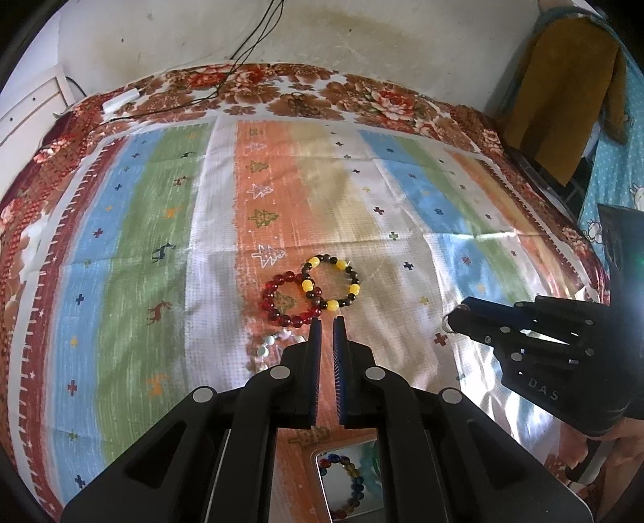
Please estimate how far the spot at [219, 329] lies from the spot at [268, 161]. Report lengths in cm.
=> 32.5 cm
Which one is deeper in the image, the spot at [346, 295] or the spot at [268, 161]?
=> the spot at [268, 161]
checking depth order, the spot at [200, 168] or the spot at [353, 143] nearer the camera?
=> the spot at [200, 168]
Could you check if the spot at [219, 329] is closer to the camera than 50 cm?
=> yes
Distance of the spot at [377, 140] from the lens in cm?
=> 59.3 cm
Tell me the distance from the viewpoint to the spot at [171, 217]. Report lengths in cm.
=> 30.5 cm
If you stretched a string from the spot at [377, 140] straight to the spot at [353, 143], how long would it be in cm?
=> 9.1 cm
